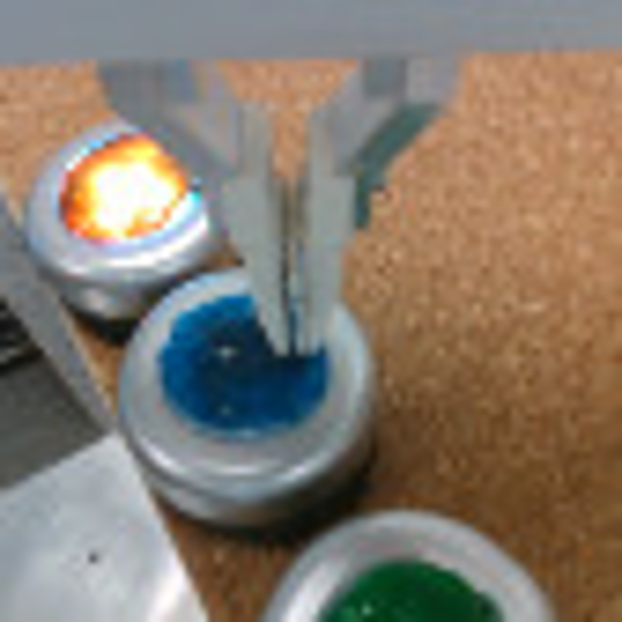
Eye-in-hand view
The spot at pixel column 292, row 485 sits 18.7 cm from the camera.
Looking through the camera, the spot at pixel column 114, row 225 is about 22.5 cm away.
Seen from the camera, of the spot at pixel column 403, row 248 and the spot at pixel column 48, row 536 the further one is the spot at pixel column 48, row 536.
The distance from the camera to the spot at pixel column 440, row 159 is 28.4 cm.
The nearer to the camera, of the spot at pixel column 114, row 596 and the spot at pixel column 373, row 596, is the spot at pixel column 373, row 596.
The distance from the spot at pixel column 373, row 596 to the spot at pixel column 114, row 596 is 55.1 cm.
